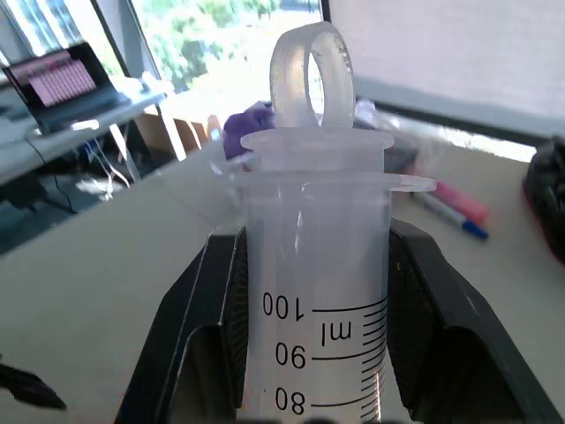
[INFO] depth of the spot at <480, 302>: 6.2cm
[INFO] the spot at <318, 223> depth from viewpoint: 7.8cm
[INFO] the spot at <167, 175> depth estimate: 70.4cm
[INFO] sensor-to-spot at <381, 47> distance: 86.4cm
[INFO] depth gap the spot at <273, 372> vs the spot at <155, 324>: 2.2cm
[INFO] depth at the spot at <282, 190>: 7.9cm
